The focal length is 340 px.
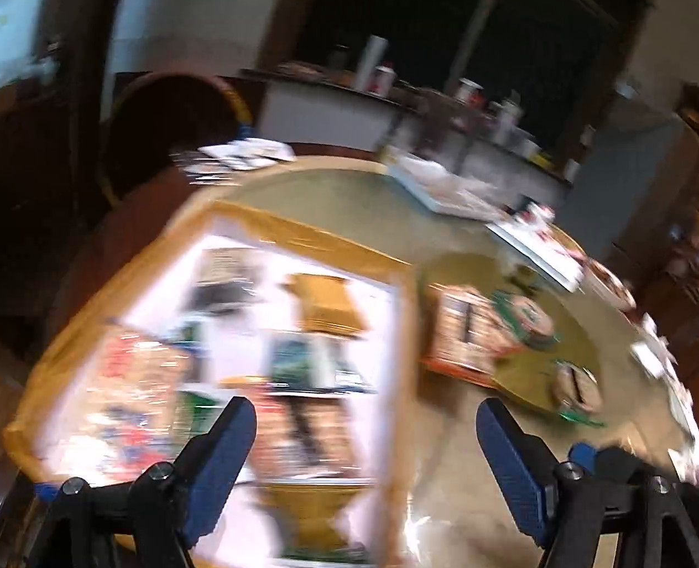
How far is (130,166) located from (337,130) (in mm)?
1050

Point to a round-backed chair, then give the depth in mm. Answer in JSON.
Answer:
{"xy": [171, 124], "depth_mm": 1317}

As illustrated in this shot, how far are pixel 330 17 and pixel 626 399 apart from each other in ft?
5.782

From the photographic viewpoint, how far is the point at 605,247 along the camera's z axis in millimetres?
1391

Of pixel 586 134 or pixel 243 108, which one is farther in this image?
pixel 586 134

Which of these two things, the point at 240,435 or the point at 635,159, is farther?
the point at 635,159

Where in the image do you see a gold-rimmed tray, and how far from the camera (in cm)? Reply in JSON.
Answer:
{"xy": [315, 237], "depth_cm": 35.9}

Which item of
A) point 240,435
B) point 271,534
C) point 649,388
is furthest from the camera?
point 649,388

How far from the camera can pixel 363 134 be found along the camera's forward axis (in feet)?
5.113

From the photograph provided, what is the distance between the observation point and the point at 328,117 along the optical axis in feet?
4.865

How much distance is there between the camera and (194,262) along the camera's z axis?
1.022 feet

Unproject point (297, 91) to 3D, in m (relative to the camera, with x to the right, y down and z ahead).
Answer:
(-0.248, -0.889, 1.384)

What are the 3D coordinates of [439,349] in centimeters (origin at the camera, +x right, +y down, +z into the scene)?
(8.2, 5.9, 29.9)

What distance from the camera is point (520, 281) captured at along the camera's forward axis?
0.551 m

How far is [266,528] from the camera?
151mm

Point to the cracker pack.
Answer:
(141, 406)

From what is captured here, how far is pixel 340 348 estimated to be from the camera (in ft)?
0.877

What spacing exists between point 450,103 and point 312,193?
124.3 centimetres

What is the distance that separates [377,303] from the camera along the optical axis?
0.352 meters

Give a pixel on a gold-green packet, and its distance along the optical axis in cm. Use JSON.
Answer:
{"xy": [315, 516], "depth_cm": 15.8}

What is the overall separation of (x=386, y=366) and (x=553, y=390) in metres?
0.226
